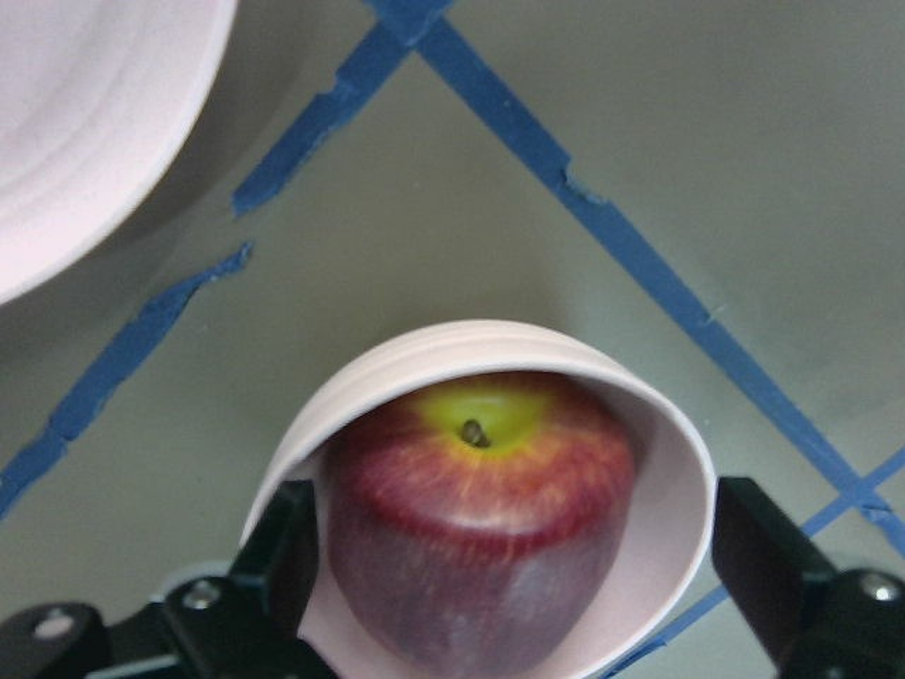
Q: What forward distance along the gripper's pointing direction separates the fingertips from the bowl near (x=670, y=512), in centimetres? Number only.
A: 1.9
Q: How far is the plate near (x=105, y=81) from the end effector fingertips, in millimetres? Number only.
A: 127
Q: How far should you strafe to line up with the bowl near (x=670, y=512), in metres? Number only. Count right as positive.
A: 0.044
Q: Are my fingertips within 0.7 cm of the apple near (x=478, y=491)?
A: no
